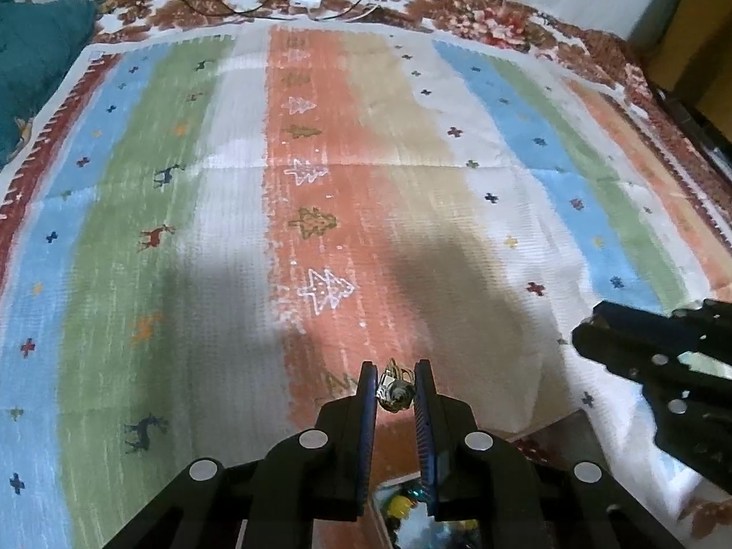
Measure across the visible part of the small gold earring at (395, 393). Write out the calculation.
True span ≈ 1.7 cm
Endpoints: (391, 412), (401, 367)
Span in pixels = √((401 − 391)² + (412 − 367)²) = 46 px
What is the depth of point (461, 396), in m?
0.249
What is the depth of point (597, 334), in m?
0.144
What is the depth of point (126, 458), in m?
0.161
